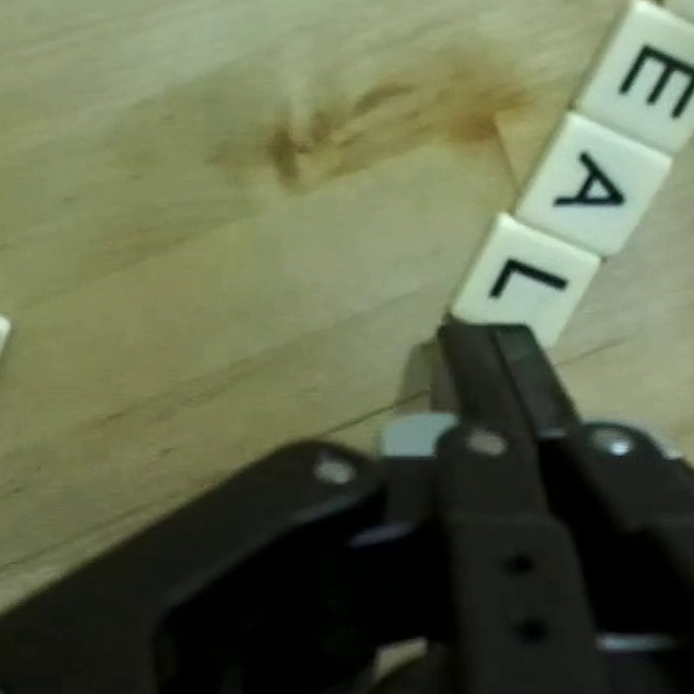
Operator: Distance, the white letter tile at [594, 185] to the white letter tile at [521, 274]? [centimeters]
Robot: 1.8
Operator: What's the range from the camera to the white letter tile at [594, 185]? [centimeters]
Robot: 17.0
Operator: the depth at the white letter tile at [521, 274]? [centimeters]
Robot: 17.6
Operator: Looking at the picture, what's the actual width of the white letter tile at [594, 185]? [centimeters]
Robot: 1.9
